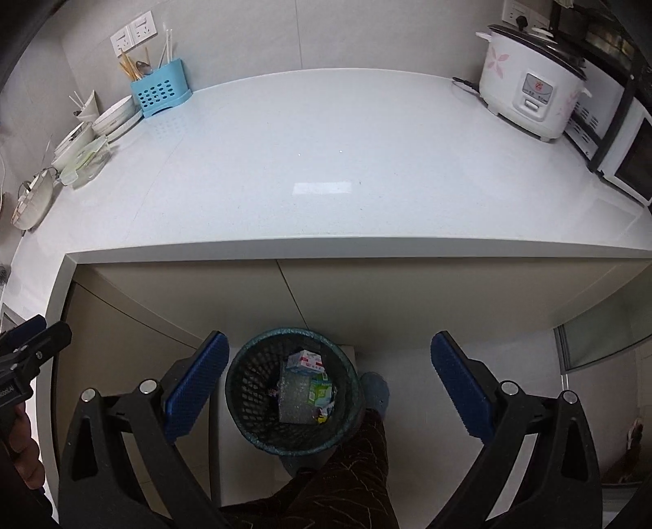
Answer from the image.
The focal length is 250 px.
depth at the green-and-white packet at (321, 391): 61 cm
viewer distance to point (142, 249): 25 cm
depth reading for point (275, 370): 66 cm
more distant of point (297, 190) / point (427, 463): point (427, 463)
